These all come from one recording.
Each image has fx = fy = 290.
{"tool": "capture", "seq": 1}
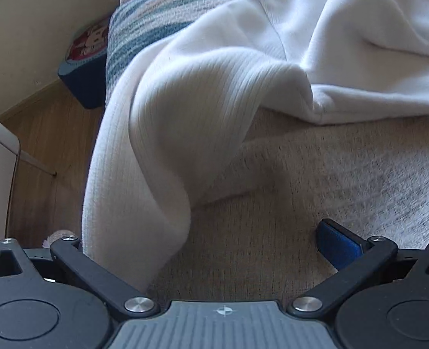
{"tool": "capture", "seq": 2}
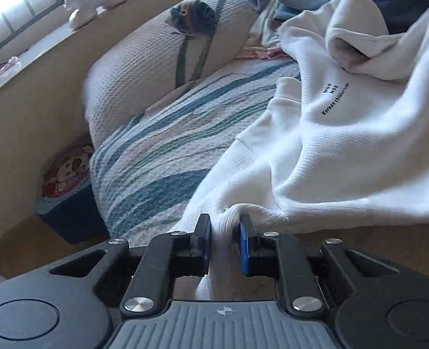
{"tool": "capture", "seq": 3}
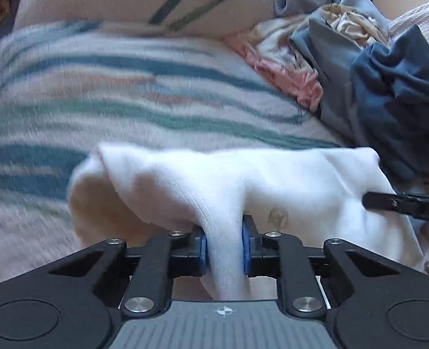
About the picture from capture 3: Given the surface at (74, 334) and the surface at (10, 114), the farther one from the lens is the surface at (10, 114).
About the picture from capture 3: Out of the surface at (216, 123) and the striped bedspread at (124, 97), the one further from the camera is the surface at (216, 123).
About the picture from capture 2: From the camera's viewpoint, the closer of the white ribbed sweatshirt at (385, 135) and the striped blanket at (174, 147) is the white ribbed sweatshirt.
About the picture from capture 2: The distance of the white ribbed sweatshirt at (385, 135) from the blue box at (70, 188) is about 27.1 in.
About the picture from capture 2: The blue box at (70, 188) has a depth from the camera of 26.1 in.
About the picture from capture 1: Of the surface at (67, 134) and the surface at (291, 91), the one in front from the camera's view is the surface at (291, 91).
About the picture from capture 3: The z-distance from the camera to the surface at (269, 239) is 4.0 in.
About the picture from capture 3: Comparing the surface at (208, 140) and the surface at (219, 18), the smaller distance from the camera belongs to the surface at (208, 140).
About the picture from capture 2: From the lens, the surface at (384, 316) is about 2.1 in away.
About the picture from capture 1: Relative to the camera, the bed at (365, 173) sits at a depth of 6.3 in.
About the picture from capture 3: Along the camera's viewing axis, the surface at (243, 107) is 12.8 in out.
